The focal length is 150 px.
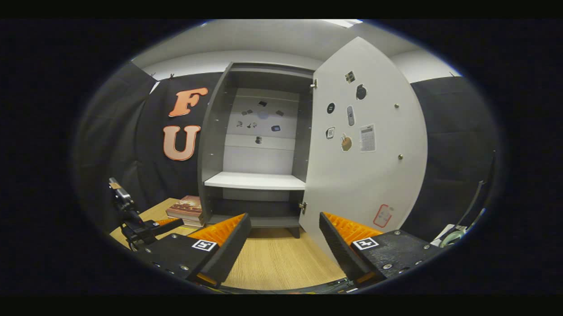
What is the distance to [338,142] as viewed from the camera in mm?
285

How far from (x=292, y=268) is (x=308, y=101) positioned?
2.283ft

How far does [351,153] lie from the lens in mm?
239

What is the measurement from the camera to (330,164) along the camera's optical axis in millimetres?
315

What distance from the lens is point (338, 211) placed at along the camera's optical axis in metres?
0.26

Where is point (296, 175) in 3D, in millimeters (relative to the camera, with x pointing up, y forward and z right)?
(-82, 595, 64)

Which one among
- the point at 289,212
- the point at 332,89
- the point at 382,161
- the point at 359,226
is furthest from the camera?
the point at 289,212

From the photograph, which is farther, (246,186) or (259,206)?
(259,206)

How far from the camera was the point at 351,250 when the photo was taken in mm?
64

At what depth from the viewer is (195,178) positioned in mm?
742

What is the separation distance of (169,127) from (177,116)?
9.5cm

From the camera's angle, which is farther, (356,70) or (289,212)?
(289,212)

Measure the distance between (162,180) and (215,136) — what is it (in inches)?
24.21

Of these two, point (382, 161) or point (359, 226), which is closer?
point (359, 226)

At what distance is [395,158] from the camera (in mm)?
140

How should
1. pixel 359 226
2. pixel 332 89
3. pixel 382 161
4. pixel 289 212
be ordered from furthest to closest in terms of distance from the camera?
pixel 289 212
pixel 332 89
pixel 382 161
pixel 359 226

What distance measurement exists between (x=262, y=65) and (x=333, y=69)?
0.945ft

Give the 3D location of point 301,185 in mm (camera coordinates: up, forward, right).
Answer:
(-101, 452, 65)

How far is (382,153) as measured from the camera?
16.4cm

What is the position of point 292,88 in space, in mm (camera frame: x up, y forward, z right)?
(374, 605, 52)

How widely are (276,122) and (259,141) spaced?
13.3 cm

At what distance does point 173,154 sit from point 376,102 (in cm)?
95.9

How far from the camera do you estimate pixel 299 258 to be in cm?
39.5
